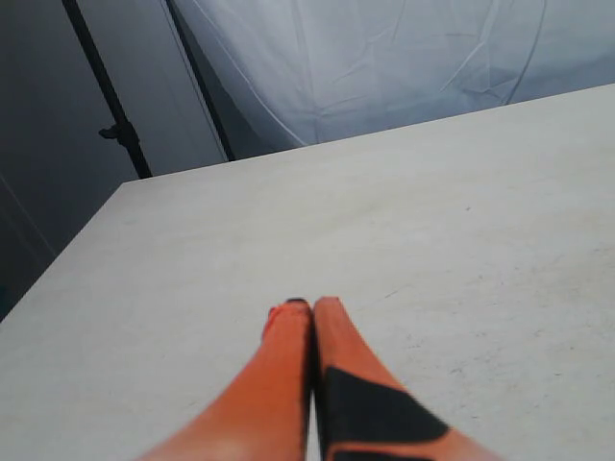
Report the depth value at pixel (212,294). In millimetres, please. 462
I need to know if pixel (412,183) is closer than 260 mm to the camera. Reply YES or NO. NO
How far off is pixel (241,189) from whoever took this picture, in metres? 0.656
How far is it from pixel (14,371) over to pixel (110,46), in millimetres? 790
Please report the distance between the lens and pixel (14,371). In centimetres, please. 43.6
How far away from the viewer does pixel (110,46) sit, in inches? 40.5
